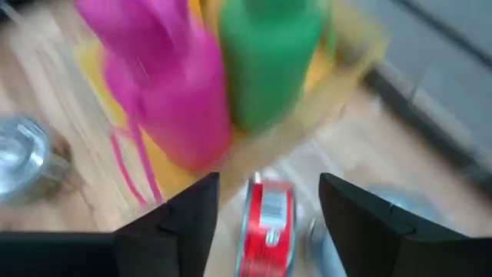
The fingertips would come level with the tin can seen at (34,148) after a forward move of 11.5 cm.
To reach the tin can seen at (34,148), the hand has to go left.
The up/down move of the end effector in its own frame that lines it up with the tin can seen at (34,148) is 3.3 cm down.
